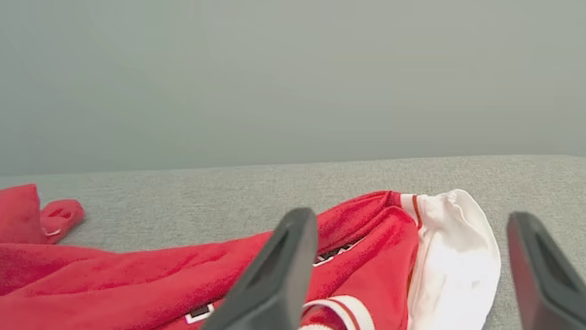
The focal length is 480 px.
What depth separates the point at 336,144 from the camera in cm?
63.3

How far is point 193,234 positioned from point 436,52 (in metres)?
0.352

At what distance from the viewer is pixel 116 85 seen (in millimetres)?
652

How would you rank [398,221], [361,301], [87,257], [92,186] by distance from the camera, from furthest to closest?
1. [92,186]
2. [398,221]
3. [87,257]
4. [361,301]

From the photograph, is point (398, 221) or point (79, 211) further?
point (79, 211)

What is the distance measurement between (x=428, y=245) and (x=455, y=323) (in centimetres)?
6.7

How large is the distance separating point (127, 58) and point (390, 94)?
0.322 metres

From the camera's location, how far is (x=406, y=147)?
0.615 meters

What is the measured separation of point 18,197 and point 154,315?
129 millimetres

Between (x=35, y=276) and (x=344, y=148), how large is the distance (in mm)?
425

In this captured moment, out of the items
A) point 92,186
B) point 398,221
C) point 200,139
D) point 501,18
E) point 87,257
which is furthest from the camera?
point 200,139

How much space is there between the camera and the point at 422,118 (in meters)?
0.589

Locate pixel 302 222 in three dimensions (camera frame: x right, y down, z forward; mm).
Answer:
(2, 13, 104)

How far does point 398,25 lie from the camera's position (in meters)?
0.538

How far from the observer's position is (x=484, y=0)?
0.503 m

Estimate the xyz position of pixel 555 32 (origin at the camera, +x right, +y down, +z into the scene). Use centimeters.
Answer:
(29.7, -15.3, 50.3)

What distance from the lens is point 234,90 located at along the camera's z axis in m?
0.623

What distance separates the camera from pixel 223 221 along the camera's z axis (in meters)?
0.364

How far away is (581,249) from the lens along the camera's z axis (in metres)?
0.292

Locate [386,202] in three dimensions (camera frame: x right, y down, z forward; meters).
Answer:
(0.063, 0.026, 0.317)

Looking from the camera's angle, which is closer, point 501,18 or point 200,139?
point 501,18

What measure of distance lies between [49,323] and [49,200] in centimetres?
22.2
